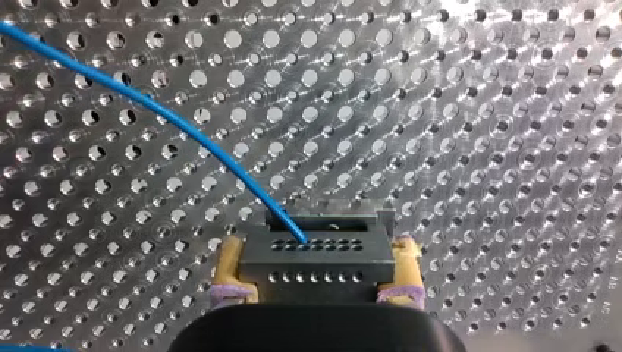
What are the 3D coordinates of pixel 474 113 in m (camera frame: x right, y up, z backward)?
(0.092, 0.042, -0.251)

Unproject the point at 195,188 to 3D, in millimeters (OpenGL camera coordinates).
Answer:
(-68, 0, -258)

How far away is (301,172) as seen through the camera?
258mm

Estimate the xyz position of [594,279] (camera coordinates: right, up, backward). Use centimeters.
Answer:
(18.8, -6.1, -29.5)

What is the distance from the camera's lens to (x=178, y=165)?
0.830 ft

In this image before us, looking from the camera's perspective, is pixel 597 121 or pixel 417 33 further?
pixel 597 121

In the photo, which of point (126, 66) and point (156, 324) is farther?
point (156, 324)

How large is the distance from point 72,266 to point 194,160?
104mm

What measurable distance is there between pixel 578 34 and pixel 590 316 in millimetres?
190

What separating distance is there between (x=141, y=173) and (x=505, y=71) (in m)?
0.21

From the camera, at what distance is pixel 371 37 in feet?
0.77

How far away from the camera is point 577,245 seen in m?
0.28

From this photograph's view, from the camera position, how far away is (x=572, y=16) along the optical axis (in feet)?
0.78

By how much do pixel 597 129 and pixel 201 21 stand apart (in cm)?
23.2

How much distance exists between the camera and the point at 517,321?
0.30m

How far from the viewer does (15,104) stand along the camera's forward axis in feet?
0.78

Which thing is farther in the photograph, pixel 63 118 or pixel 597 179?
pixel 597 179

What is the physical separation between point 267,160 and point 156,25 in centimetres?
9.1

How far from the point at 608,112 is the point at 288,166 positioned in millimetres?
187

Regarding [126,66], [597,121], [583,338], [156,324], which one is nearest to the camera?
[126,66]

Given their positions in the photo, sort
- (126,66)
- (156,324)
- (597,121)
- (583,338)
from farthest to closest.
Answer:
(583,338) > (156,324) > (597,121) > (126,66)

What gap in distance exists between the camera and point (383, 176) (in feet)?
0.86

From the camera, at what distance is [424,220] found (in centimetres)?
27.6
